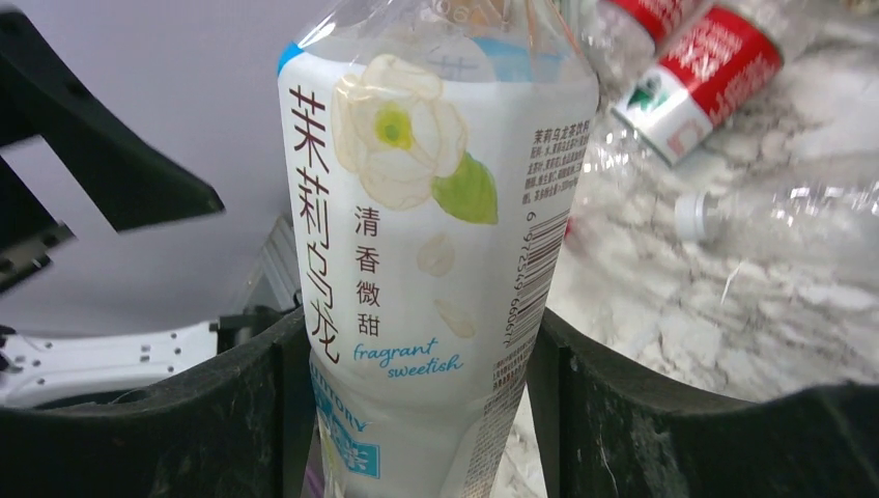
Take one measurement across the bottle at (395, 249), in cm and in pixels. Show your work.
True span ≈ 5.3 cm
Edge pixels: (298, 249), (559, 249)
Apparent span = 559 - 298 = 261 px
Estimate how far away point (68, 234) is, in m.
0.210
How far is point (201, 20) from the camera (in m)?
0.544
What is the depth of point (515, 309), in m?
0.092
